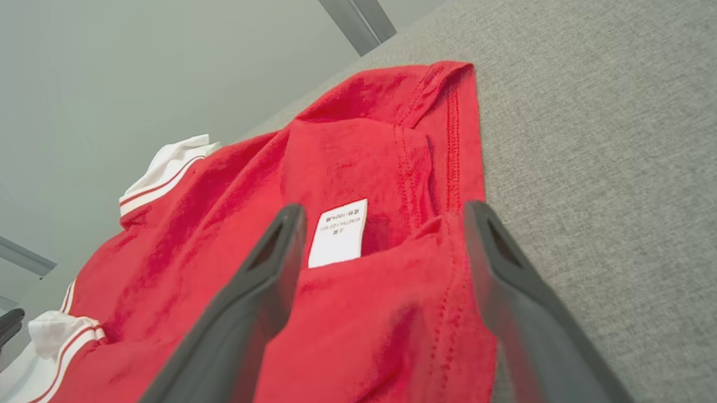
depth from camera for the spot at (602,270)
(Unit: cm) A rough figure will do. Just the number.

14

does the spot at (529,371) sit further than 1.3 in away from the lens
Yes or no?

yes

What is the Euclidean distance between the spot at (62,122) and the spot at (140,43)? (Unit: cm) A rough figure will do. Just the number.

26

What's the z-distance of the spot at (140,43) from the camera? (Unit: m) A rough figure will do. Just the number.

0.66

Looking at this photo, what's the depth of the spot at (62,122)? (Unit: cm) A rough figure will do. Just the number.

77

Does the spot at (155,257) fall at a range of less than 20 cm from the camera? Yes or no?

no

